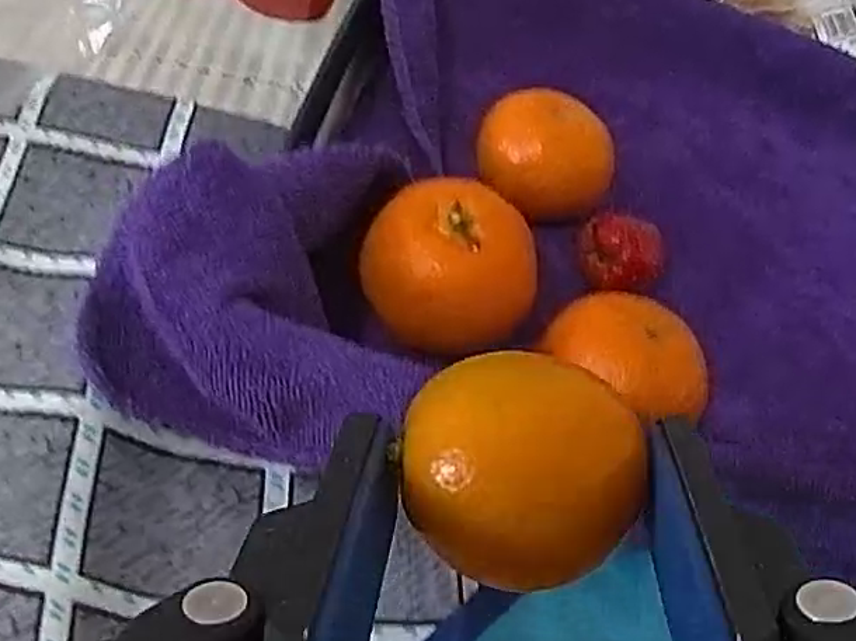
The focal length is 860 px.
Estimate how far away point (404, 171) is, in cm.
21.7
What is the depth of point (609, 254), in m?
0.231
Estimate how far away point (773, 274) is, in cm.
27.0
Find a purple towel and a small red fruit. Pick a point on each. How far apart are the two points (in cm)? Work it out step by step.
Purple towel: pixel (816, 198), depth ≈ 30.9 cm
Small red fruit: pixel (620, 254), depth ≈ 23.1 cm
Gap in the image plane ≈ 8.5 cm
Depth gap = 30.9 - 23.1 = 7.8 cm
Total distance = √(gap in the image plane² + depth gap²) = √(8.5² + 7.8²) = 11.5 cm
